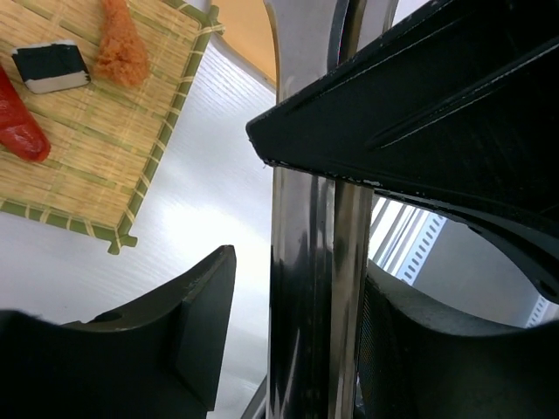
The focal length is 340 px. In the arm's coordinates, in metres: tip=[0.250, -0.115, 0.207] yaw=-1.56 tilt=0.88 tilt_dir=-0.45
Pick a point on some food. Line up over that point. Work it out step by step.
Food: at (123, 63)
Spot straight below the gripper: (192, 210)
Gap right in the image ≈ -0.055 m
Gap up in the image ≈ 0.118 m
Image right, in the arm's axes = (cos(yaw), sin(yaw)) = (cos(-1.56), sin(-1.56)) = (0.011, -1.000)
Image up, in the arm's axes = (-sin(yaw), cos(yaw)) = (1.000, 0.011)
Move = gap right × image right + gap up × image up = -0.055 × (0.011, -1.000) + 0.118 × (1.000, 0.011) = (0.117, 0.056) m
New position = tip + move = (0.250, -0.115) + (0.117, 0.056) = (0.367, -0.059) m
Length of the move = √(0.117² + 0.056²) = 0.130 m
Lined up before moving (within 0.02 m)? 0.130 ≥ 0.02, so no
